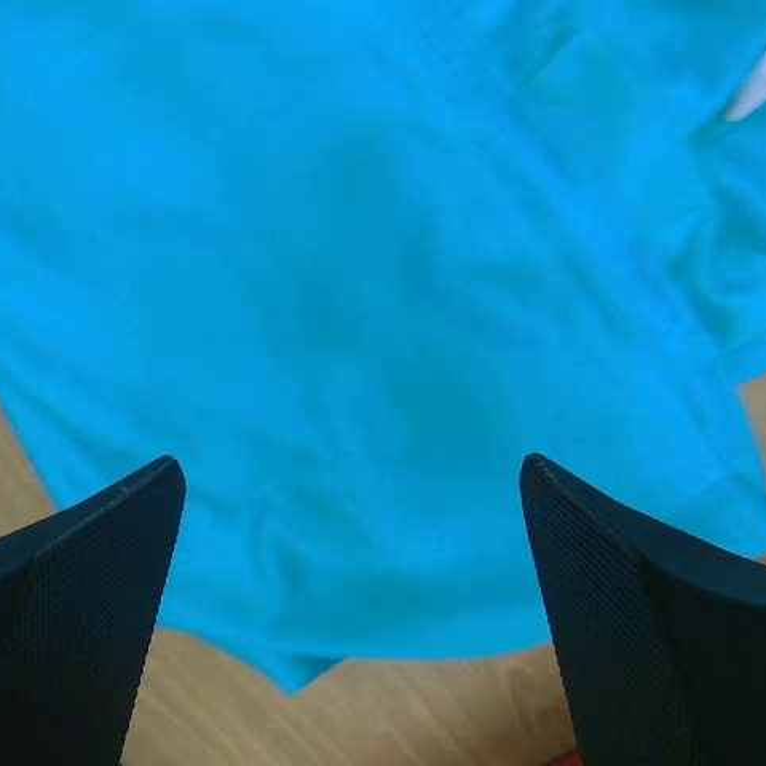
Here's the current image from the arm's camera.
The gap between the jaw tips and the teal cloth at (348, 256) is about 11.2 centimeters.
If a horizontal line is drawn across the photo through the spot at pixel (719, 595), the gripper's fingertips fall above it.
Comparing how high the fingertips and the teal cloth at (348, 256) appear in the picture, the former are lower.
